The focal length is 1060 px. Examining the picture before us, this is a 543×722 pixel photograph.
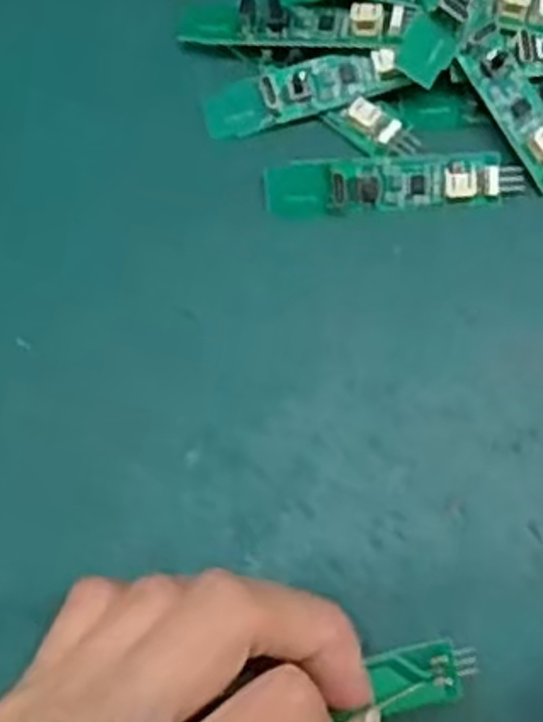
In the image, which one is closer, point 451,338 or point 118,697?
point 118,697

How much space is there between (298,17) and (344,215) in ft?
0.182

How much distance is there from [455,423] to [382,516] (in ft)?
0.102

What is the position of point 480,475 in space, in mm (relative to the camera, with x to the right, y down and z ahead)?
(54, 30, 267)

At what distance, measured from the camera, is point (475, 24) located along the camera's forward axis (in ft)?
0.904

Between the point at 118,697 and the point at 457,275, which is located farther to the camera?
the point at 457,275

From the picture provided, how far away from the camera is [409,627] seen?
0.852 ft

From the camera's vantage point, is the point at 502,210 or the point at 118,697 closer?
the point at 118,697

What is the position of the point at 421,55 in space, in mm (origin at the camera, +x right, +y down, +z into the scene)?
(39, -80, 274)

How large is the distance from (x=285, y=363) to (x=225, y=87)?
7.8cm

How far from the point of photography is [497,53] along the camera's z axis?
10.85 inches

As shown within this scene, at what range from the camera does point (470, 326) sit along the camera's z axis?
0.278 metres

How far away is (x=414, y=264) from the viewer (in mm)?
282

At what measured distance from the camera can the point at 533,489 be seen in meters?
0.265

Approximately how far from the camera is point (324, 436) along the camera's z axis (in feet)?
0.900

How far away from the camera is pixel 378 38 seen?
0.916 feet

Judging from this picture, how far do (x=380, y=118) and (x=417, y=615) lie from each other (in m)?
0.131

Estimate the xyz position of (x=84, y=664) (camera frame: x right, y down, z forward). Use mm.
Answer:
(-38, 62, 220)

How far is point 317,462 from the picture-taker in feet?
0.894

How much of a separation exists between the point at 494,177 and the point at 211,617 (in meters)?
0.139

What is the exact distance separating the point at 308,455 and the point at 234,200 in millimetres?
73
